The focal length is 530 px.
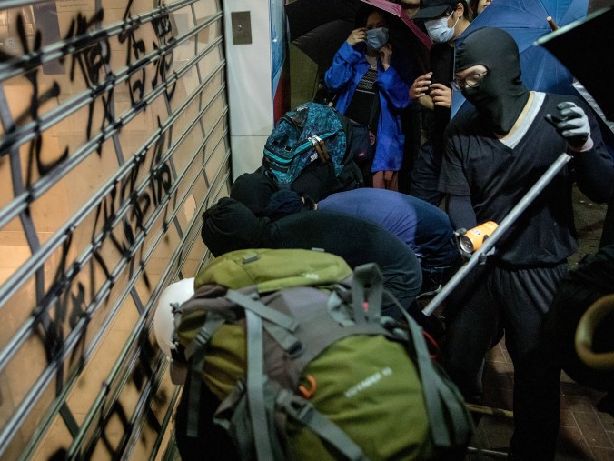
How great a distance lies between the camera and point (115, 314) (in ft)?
8.33

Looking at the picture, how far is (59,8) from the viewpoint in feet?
6.73

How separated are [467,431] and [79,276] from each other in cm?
162

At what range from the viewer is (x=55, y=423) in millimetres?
2094

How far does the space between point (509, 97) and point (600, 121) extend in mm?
614

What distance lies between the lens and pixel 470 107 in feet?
11.0

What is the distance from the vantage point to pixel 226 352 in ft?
5.65

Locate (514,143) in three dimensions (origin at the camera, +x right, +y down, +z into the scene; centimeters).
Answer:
(109, -46, 278)

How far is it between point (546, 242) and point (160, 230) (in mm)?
2176

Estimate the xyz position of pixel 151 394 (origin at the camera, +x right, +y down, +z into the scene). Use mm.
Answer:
(-858, 901, 2936)

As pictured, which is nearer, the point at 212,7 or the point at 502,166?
the point at 502,166

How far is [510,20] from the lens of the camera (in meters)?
3.22

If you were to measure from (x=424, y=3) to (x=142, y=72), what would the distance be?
240 cm

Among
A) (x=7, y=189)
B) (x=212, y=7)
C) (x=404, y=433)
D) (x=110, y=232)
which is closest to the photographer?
(x=404, y=433)

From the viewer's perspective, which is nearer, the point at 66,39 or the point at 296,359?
the point at 296,359

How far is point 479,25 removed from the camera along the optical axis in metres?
3.40

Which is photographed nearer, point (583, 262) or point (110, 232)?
point (583, 262)

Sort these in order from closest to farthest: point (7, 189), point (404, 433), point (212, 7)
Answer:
point (404, 433) → point (7, 189) → point (212, 7)

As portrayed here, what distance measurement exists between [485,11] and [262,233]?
2.12 metres

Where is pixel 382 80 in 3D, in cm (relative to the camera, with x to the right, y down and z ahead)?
(66, -130, 458)

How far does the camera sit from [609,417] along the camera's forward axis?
3556 mm

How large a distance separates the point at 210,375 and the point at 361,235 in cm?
115

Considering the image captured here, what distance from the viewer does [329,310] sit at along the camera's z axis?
1.69 m
